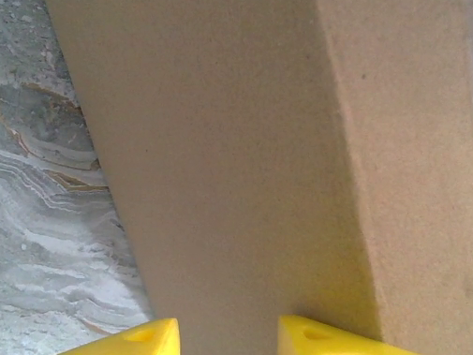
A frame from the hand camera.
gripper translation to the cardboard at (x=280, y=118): Right: 0.01 m, then up: 0.05 m, then forward: 0.01 m
